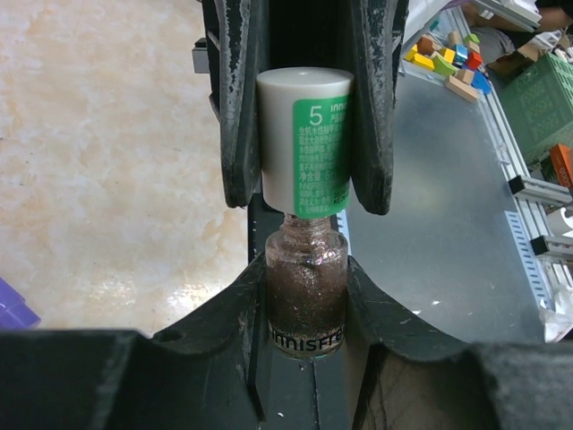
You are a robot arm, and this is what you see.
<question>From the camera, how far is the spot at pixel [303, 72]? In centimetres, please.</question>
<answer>Approximately 9.2 cm</answer>
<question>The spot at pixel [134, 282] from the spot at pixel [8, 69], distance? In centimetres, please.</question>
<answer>Approximately 26.7 cm</answer>
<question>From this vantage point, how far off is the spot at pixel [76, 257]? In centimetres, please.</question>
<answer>Approximately 36.0 cm</answer>
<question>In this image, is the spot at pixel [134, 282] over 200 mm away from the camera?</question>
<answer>Yes</answer>
